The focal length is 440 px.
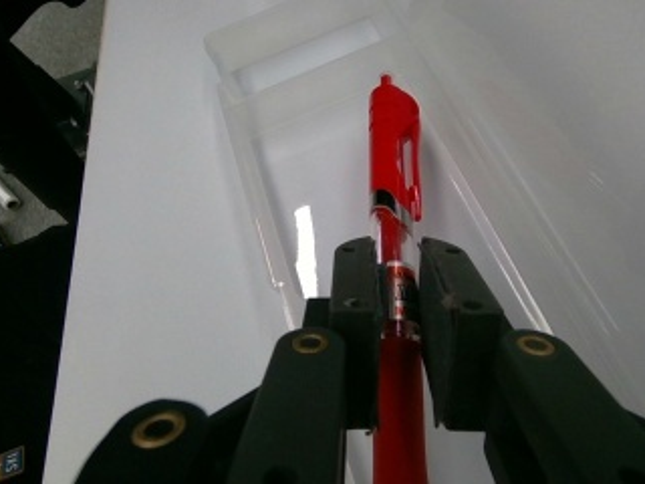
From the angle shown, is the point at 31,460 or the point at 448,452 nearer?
the point at 448,452

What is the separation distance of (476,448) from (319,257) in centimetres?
7.3

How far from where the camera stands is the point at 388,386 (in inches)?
3.20

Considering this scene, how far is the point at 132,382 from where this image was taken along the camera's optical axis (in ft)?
0.480

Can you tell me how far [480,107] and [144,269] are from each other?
0.137 meters

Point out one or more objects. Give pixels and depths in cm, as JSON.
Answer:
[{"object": "red pen", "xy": [396, 152], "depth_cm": 10.9}]

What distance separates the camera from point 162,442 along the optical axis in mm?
54

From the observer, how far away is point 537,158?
0.142 meters

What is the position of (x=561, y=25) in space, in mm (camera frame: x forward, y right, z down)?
(164, 93, -85)

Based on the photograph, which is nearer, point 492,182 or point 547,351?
point 547,351

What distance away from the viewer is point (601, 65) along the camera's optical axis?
15.1cm

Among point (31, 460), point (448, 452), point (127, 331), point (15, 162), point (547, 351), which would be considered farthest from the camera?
point (15, 162)

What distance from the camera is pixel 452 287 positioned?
7.4 centimetres

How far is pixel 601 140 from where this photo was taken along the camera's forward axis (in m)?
0.139

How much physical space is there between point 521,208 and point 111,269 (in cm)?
14.7

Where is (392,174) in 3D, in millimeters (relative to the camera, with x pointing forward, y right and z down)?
(102, 17, -16)

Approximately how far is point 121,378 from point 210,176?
0.079m

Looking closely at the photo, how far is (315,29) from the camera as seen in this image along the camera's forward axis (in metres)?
0.197
